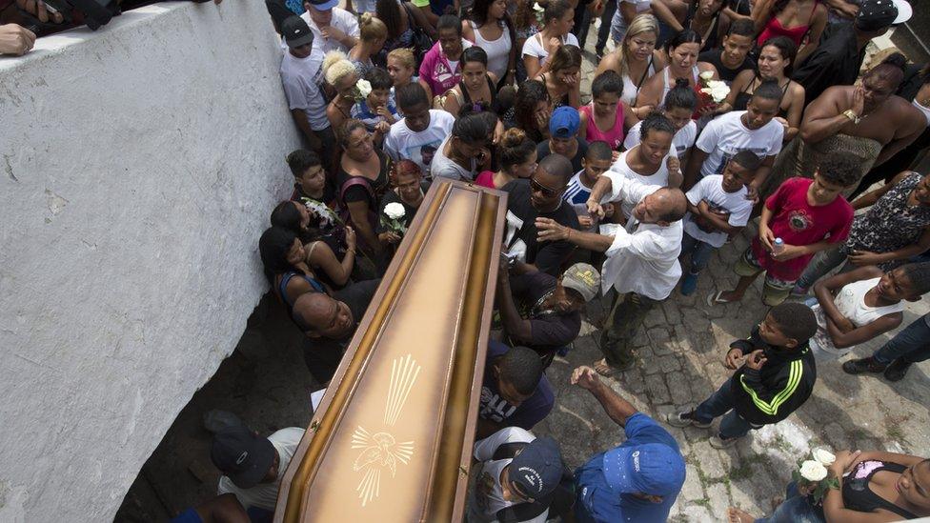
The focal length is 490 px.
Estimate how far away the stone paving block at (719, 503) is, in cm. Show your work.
Opposite edges: (719, 483), (720, 522)
Real size ≈ 30.2 cm
Size in pixels = sqrt((720 - 719)^2 + (522 - 483)^2) = 39 px
Depth = focal length * real size / size in pixels = 490 * 30.2 / 39 = 379.4 cm
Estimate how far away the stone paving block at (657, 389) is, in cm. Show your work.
Opposite edges: (657, 374), (657, 404)
Real size ≈ 26.0 cm
Size in pixels = 404 - 374 = 30 px
Depth = focal length * real size / size in pixels = 490 * 26.0 / 30 = 424.7 cm
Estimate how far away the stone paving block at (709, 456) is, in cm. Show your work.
Opposite edges: (687, 459), (731, 459)
Real size ≈ 35.2 cm
Size in pixels = 731 - 687 = 44 px
Depth = focal length * real size / size in pixels = 490 * 35.2 / 44 = 392.0 cm
